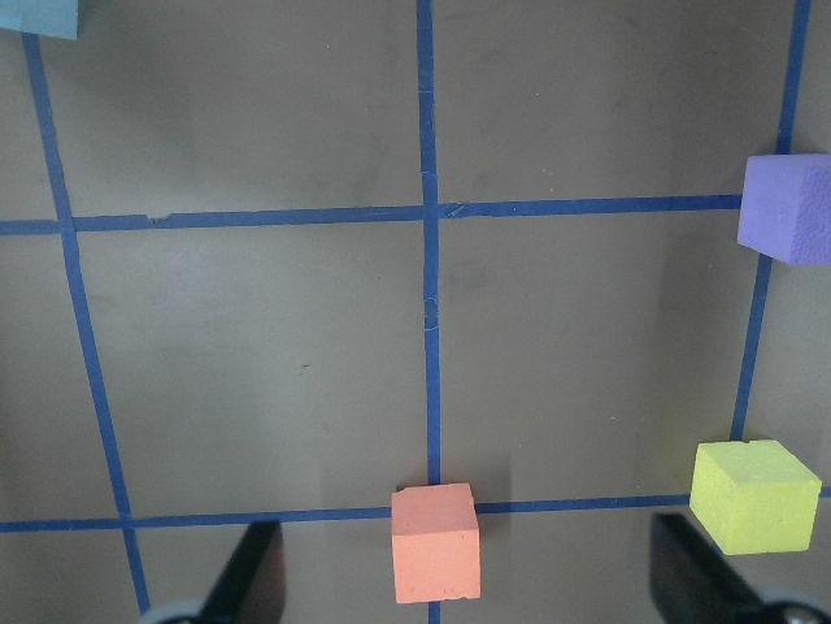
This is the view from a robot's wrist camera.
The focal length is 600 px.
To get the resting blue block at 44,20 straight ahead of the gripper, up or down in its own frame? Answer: up
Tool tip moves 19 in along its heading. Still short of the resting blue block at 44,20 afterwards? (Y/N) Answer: N
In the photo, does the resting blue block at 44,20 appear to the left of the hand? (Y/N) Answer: Y
